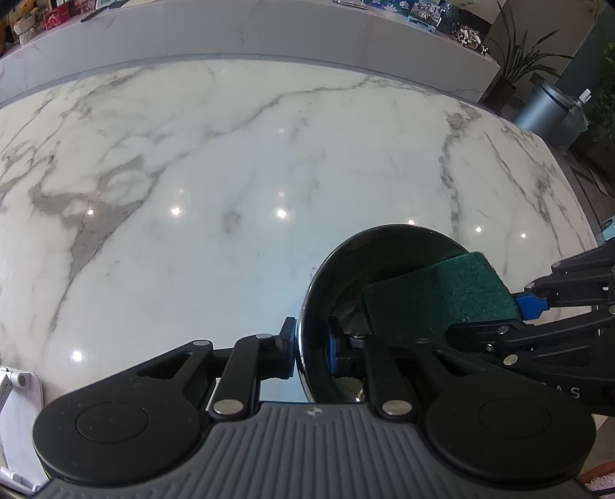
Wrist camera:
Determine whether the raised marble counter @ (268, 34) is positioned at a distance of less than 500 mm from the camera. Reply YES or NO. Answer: NO
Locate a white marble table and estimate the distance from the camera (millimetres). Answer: (230, 161), 248 mm
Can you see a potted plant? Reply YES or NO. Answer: YES
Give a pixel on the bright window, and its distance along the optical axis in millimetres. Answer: I can't see the bright window here.
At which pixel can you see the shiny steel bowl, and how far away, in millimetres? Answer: (346, 276), 162 mm
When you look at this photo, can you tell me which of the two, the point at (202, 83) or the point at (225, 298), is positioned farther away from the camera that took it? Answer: The point at (202, 83) is more distant.
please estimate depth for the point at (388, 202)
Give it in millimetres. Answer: Depth: 262 mm.
